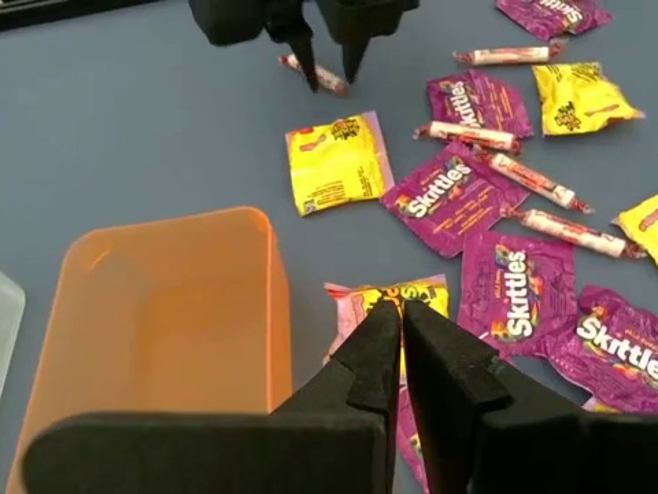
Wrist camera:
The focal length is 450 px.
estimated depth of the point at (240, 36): 0.30 meters
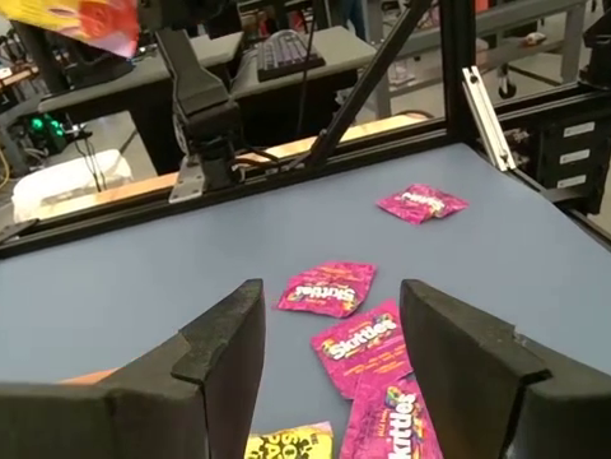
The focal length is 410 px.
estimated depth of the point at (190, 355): 0.07 meters
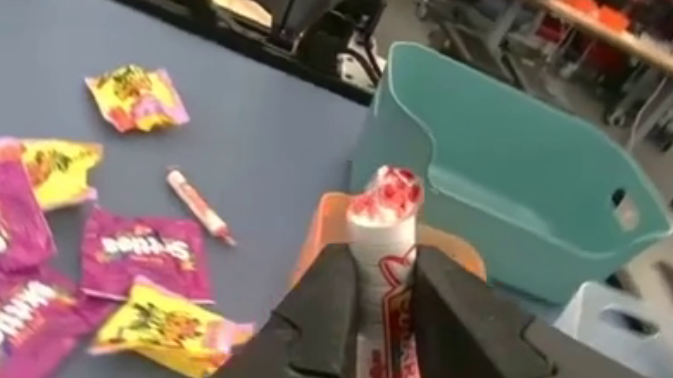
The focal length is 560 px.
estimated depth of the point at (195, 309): 0.33 meters
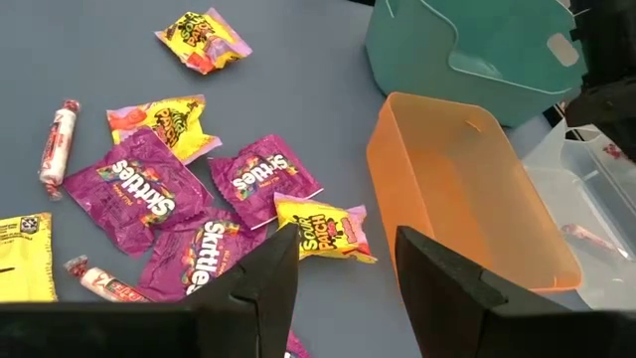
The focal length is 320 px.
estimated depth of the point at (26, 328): 0.03 meters
